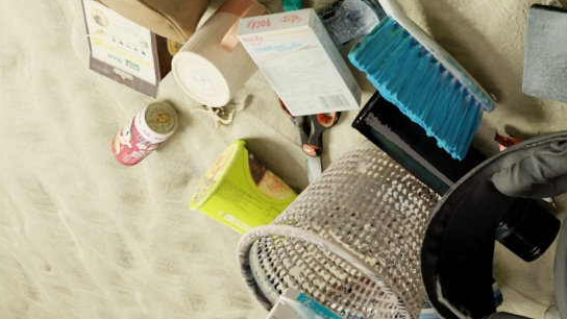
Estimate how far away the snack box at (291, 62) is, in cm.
103.2
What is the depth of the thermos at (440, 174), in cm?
104.5
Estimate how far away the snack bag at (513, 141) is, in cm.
100.4
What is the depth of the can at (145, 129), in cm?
134.1
